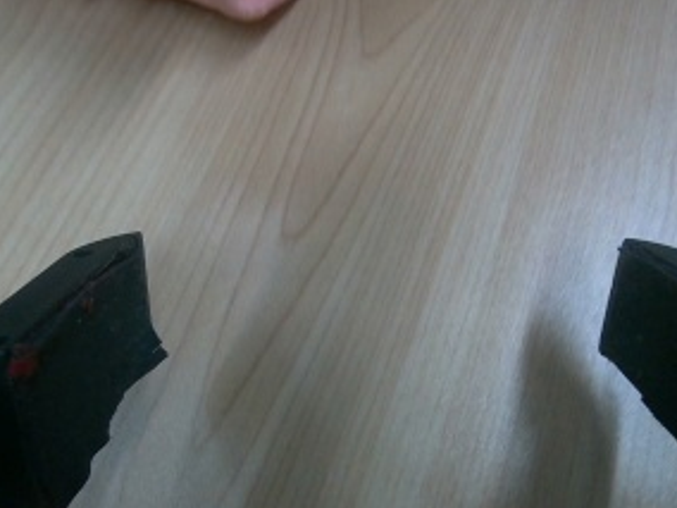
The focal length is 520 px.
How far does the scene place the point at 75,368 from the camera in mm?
72

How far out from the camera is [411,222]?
12.4 centimetres

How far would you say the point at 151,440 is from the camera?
11.0 cm

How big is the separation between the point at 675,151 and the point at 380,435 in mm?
97

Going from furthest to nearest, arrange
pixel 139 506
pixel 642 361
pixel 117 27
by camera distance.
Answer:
pixel 117 27, pixel 139 506, pixel 642 361

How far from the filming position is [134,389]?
0.115m

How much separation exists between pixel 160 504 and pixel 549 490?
0.077m

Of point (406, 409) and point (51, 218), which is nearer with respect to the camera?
point (406, 409)

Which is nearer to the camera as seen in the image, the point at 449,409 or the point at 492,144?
the point at 449,409

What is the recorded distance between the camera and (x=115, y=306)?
8.4 cm

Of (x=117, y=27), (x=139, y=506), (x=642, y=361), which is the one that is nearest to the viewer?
(x=642, y=361)

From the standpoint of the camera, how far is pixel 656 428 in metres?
0.102

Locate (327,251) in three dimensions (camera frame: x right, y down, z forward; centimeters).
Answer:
(-0.3, -0.1, 12.3)

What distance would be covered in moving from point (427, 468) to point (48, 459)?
68mm

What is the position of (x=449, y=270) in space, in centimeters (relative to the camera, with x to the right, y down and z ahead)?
(2.5, 0.4, 11.9)

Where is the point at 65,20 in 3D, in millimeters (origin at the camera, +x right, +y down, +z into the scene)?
(-88, -76, 163)

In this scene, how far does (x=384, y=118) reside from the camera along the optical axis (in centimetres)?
13.6

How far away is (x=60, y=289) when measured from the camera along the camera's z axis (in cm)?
7.4

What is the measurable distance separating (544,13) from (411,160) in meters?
0.062

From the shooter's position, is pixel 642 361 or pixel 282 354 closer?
pixel 642 361

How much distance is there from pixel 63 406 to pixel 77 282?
0.058 feet

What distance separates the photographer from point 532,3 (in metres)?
0.147

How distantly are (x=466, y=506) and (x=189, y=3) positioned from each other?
0.158 meters
